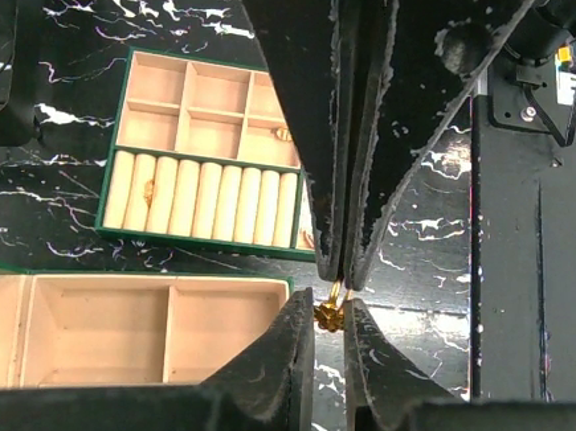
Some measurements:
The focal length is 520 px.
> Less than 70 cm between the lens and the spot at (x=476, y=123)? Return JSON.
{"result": true}
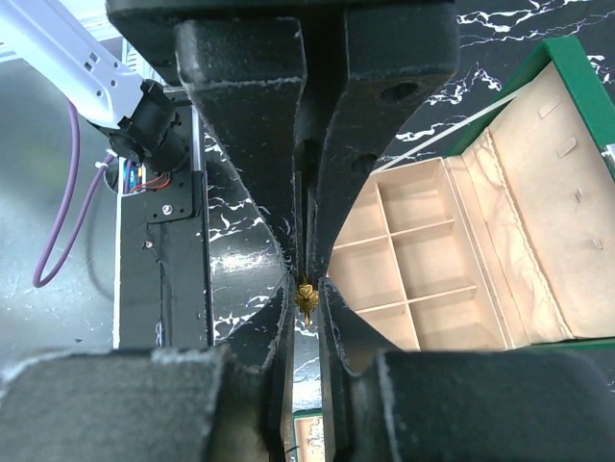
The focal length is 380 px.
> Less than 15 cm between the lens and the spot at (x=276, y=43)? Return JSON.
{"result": true}
